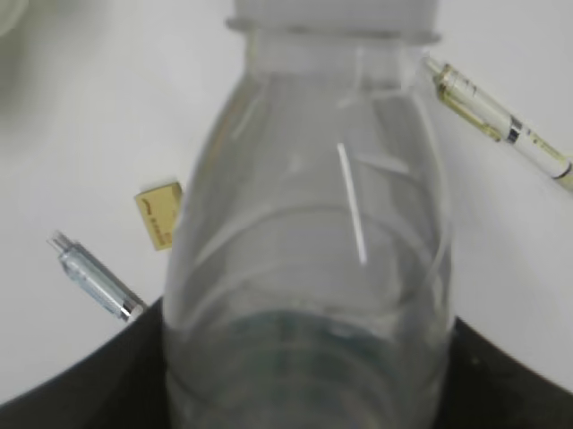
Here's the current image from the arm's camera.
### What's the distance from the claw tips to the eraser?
approx. 14.1 cm

